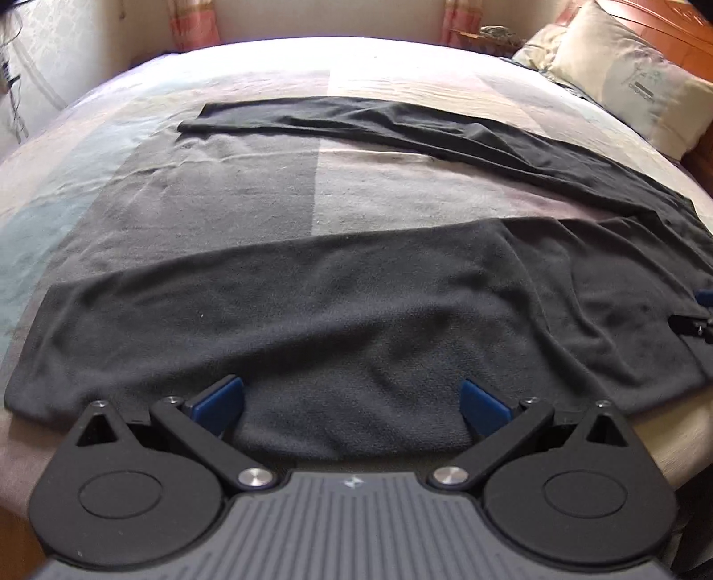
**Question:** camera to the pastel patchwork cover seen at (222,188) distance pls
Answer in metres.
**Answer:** 0.271 m

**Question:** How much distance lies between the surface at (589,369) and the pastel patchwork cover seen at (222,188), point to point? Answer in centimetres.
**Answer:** 33.3 cm

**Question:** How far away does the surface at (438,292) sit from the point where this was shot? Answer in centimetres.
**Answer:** 21.8 cm

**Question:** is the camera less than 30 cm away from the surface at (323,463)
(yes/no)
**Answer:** yes

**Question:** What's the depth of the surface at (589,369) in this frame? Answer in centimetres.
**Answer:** 18.9 cm

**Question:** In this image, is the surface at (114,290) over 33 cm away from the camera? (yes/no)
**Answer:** no

